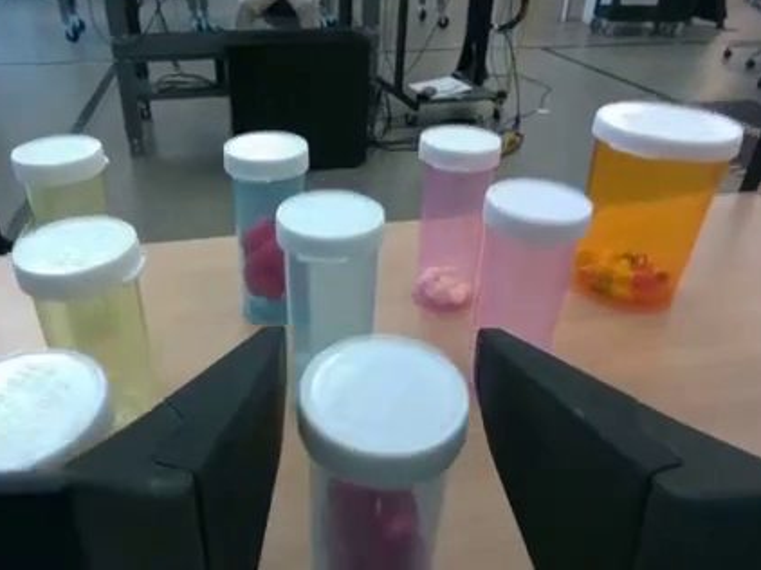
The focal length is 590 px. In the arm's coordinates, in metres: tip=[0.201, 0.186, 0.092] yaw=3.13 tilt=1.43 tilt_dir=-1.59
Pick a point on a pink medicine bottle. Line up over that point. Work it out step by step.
Pink medicine bottle: pixel (458, 148)
Spot straight below the gripper: (355, 534)
Error right in the image ≈ 0.029 m
Error up in the image ≈ 0.091 m
Image right, in the arm's axes = (cos(yaw), sin(yaw)) = (cos(3.13), sin(3.13)) = (-1.000, 0.012)
Image up, in the arm's axes = (-sin(yaw), cos(yaw)) = (-0.012, -1.000)
Move = error right * image right + error up * image up = 0.029 * (-1.000, 0.012) + 0.091 * (-0.012, -1.000) = (-0.030, -0.091) m
Target = tip + move = (0.201, 0.186) + (-0.030, -0.091) = (0.171, 0.095) m
Distance to move = sqrt((-0.030)^2 + (-0.091)^2) = 0.096 m
Lined up already (within 0.02 m)? 0.096 >= 0.02, so no
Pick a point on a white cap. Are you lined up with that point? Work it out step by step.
White cap: pixel (662, 130)
Spot straight below the gripper: (355, 534)
Error right in the image ≈ 0.095 m
Error up in the image ≈ 0.096 m
Image right, in the arm's axes = (cos(yaw), sin(yaw)) = (cos(3.13), sin(3.13)) = (-1.000, 0.012)
Image up, in the arm's axes = (-sin(yaw), cos(yaw)) = (-0.012, -1.000)
Move = error right * image right + error up * image up = 0.095 * (-1.000, 0.012) + 0.096 * (-0.012, -1.000) = (-0.096, -0.095) m
Target = tip + move = (0.201, 0.186) + (-0.096, -0.095) = (0.105, 0.091) m
Distance to move = sqrt((-0.096)^2 + (-0.095)^2) = 0.135 m
Lined up (within 0.02 m)? 0.135 >= 0.02, so no
